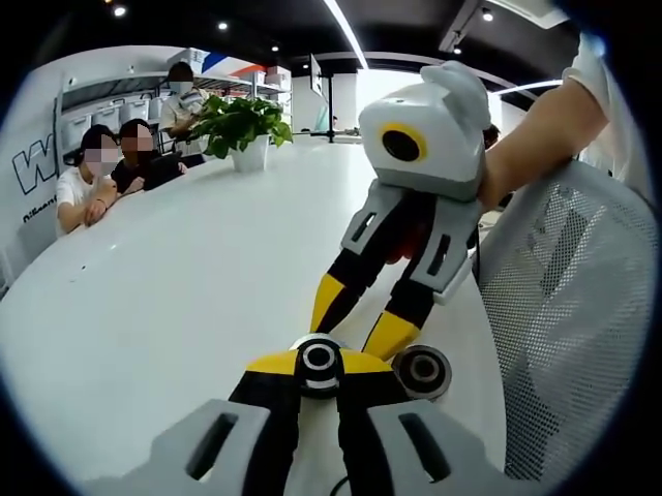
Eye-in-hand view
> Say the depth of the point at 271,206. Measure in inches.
around 15.4 inches
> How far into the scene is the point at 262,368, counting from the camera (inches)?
around 3.2 inches
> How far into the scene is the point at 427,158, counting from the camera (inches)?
around 4.0 inches
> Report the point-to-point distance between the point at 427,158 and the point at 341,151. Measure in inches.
around 47.6 inches
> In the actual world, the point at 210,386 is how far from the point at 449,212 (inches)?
around 7.6 inches
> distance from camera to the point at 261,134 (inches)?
around 26.1 inches
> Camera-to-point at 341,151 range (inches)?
around 46.6 inches
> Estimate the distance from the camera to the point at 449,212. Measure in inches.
around 4.7 inches
